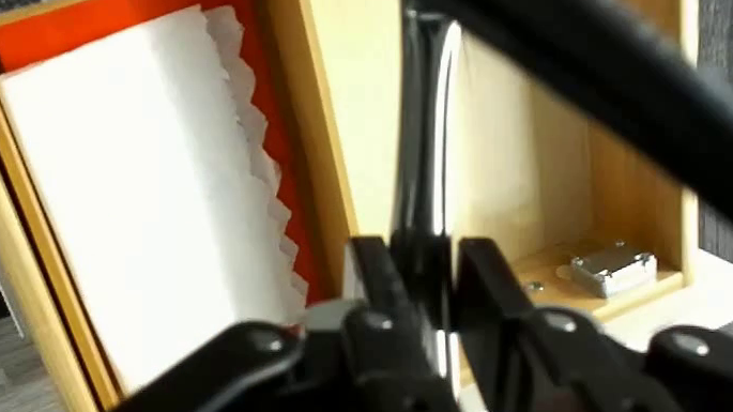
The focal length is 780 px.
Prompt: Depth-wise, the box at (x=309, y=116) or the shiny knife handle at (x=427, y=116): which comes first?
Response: The closer one is the shiny knife handle.

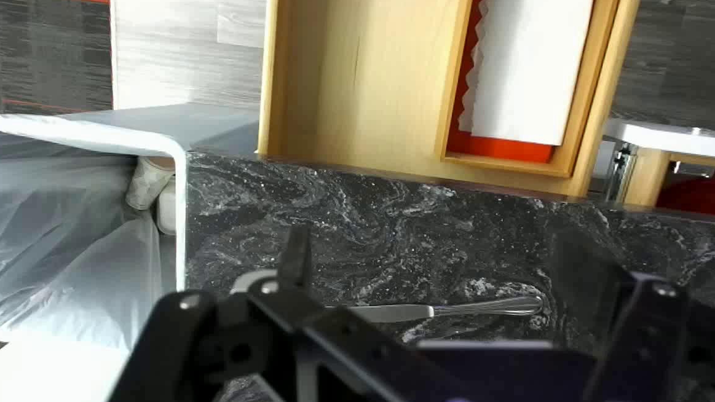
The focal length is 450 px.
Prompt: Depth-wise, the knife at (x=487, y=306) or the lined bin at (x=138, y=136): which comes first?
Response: The closer one is the knife.

